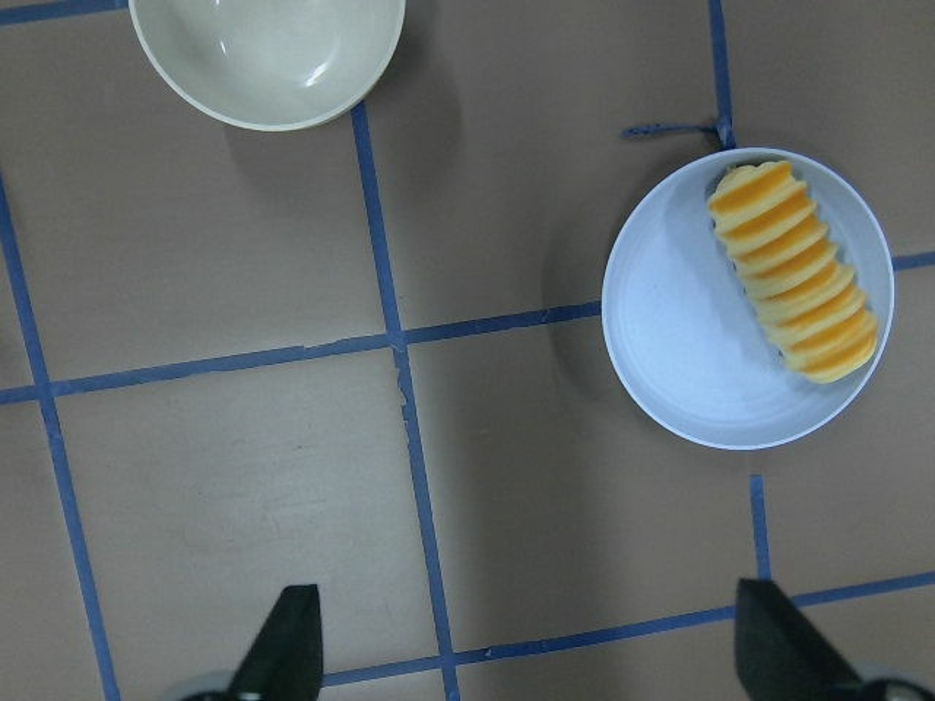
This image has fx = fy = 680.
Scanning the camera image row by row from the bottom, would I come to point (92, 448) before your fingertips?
No.
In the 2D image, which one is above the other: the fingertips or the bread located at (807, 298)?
In the 2D image, the bread located at (807, 298) is above the fingertips.
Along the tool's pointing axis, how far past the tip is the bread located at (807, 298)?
The bread located at (807, 298): 11.0 inches.
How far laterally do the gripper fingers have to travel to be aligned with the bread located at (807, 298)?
Around 8.0 inches right.
